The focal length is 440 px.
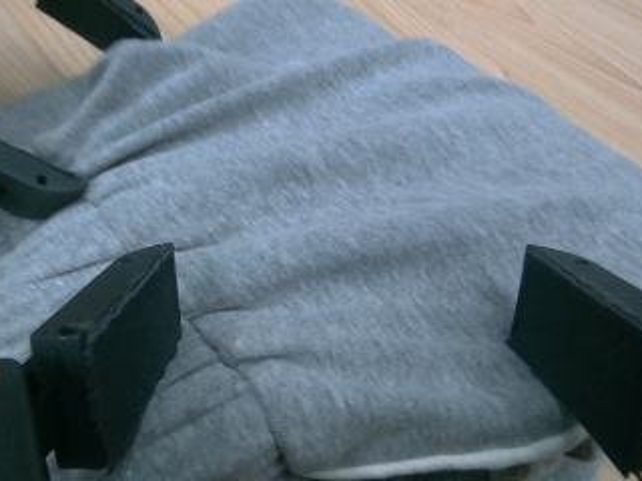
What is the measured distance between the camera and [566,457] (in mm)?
107

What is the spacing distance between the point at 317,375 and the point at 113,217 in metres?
0.08

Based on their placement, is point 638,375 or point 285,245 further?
point 285,245

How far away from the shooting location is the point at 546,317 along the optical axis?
0.295ft

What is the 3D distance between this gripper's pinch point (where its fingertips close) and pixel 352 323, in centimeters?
1.7

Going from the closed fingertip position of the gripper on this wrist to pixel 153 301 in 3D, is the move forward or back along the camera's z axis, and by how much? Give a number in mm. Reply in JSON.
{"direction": "back", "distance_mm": 30}

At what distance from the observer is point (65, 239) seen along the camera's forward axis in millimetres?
129

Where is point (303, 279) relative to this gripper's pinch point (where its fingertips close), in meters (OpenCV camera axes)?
(-0.011, 0.005, 0.011)

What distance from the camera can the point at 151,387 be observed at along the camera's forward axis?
0.08 meters

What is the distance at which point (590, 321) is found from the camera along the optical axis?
78 mm

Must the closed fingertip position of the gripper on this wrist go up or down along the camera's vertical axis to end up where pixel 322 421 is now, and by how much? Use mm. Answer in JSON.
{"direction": "down", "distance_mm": 33}

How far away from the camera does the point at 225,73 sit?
0.571ft

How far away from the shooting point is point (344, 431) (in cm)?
9.4

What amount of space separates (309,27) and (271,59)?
26mm

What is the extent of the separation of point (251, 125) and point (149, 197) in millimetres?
50

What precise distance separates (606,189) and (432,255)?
8.6 cm

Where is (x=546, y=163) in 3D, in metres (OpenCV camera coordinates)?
(0.086, -0.029, 0.167)

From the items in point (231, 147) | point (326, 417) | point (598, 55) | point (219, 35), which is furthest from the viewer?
point (598, 55)

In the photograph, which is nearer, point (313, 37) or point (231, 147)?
point (231, 147)

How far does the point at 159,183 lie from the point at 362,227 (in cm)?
7.0

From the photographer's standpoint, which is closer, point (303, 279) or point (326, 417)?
point (326, 417)

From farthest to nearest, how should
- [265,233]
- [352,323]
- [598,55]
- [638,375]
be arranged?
1. [598,55]
2. [265,233]
3. [352,323]
4. [638,375]

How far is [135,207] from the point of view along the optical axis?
137mm

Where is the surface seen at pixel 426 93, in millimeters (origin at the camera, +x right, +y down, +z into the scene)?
(41, -58, 172)

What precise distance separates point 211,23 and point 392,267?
144mm

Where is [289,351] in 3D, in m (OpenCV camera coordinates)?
(-0.008, 0.027, 0.105)

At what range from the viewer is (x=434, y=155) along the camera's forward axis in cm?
16.2
